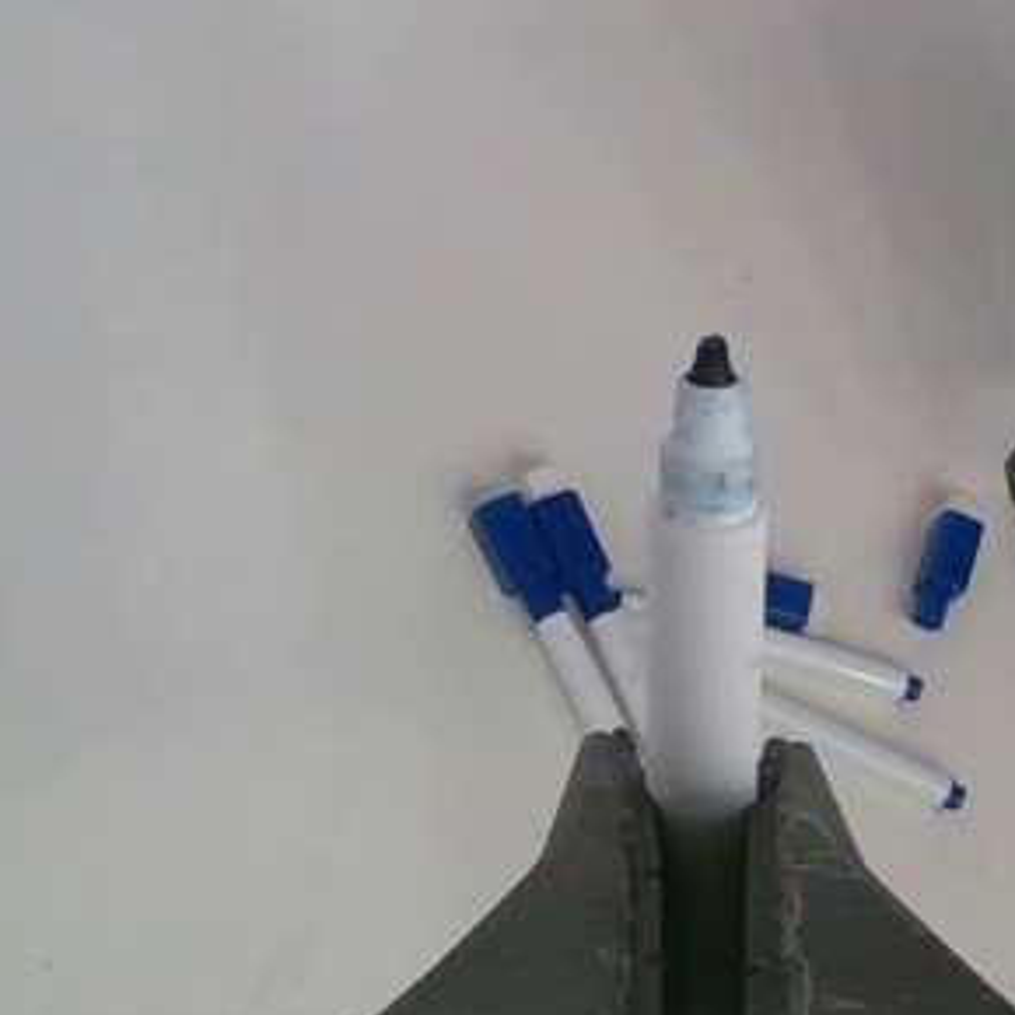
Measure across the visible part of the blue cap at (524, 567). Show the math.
Actual span ≈ 3.3 cm
Edges: (489, 498), (547, 613)
Span in pixels = √((547 − 489)² + (613 − 498)²) = 129 px
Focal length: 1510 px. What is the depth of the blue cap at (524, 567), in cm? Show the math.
Depth = focal length × actual span / span in pixels = 1510 × 3.3 / 129 = 38.6 cm
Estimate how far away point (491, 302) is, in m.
0.409
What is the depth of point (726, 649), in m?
0.116
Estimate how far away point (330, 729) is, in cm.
35.5
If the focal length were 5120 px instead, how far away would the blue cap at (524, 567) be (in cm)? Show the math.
Depth = focal length × actual span / span in pixels = 5120 × 3.3 / 129 = 131.0 cm
